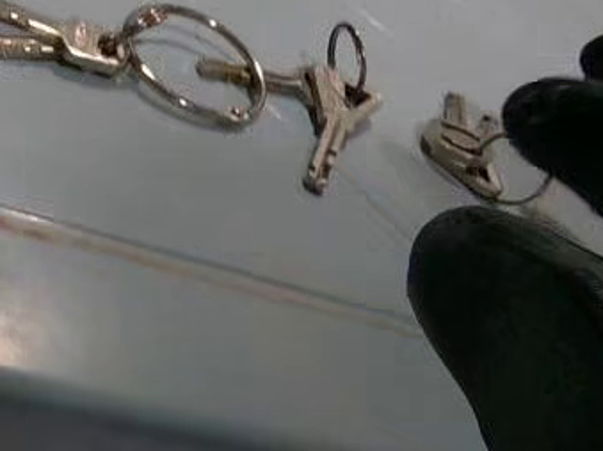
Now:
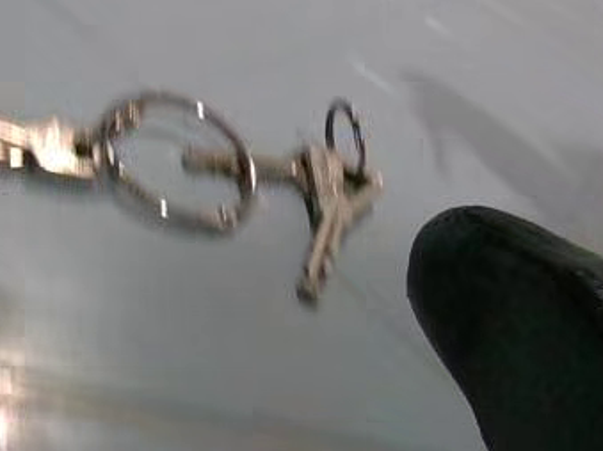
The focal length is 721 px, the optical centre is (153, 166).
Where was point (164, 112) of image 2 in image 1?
[181, 23]
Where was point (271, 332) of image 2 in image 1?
[280, 210]
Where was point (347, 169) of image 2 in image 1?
[348, 86]
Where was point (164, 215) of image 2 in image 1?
[182, 108]
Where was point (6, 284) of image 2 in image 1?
[42, 150]
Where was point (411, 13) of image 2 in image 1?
out of view
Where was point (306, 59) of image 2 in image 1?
out of view
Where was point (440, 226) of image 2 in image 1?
on the gripper
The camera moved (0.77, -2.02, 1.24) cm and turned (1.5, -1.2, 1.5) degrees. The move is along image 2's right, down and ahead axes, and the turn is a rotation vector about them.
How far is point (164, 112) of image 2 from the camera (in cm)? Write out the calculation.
In image 1: (181, 23)
Lens distortion: small
Without the rotation = (181, 23) rotated by (-1.5, 1.2, -1.5) degrees = (192, 42)
Disparity in y = 42 − 112 = -70 px
Pixels from centre = 42 − 166 = -124 px
Depth = (focal length × move down − pixels from centre × move ahead) / disparity = (721 × (-2.02) − (-124) × 1.24) / (-70) = (-1456.42 − (-153.76)) / (-70) = -1302.66 / (-70) = 18.6 cm
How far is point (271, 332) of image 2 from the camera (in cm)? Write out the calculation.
In image 1: (280, 210)
Lens distortion: small
Without the rotation = (280, 210) rotated by (-1.5, 1.2, -1.5) degrees = (297, 226)
Disparity in y = 226 − 332 = -106 px
Pixels from centre = 226 − 166 = 60 px
Depth = (focal length × move down − pixels from centre × move ahead) / disparity = (721 × (-2.02) − 60 × 1.24) / (-106) = (-1456.42 − 74.4) / (-106) = -1530.82 / (-106) = 14.4 cm
